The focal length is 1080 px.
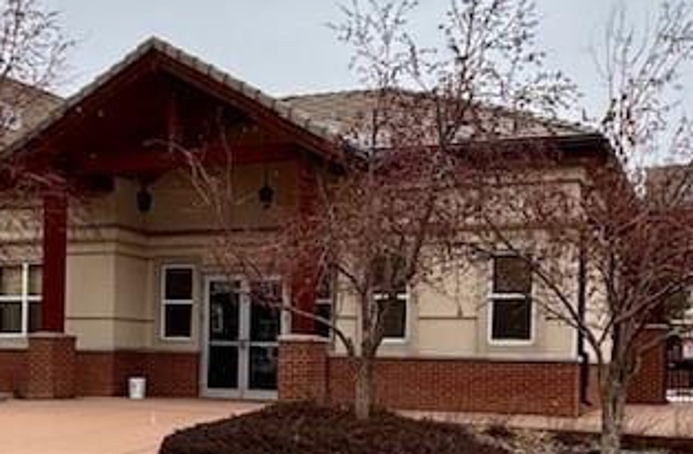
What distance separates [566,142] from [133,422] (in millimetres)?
7391

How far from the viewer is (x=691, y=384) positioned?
23.3 m

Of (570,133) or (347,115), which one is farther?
(347,115)

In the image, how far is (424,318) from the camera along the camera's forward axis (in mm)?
18088

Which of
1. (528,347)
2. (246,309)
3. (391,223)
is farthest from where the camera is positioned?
(246,309)

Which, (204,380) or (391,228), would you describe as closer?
(391,228)

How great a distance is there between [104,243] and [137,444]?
26.2ft

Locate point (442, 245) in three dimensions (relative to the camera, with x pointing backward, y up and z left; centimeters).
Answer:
(-1318, -23, -117)

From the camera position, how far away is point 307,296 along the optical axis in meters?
16.1

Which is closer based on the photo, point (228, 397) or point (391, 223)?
point (391, 223)

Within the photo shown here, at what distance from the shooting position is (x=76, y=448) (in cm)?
1281

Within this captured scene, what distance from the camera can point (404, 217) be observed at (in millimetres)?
13161

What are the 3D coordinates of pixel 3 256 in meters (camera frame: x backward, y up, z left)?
(-22.02, -0.60, 6.93)

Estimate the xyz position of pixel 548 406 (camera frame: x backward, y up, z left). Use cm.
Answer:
(-1687, -281, -316)

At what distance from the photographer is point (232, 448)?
12.0 m

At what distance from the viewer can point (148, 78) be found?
18754mm

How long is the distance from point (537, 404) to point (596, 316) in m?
2.16

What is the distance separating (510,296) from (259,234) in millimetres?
4111

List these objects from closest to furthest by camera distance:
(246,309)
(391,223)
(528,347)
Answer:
1. (391,223)
2. (528,347)
3. (246,309)

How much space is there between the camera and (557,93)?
43.5ft

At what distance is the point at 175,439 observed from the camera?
40.8 ft

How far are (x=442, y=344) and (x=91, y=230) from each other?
287 inches

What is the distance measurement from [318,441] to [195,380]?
9116mm
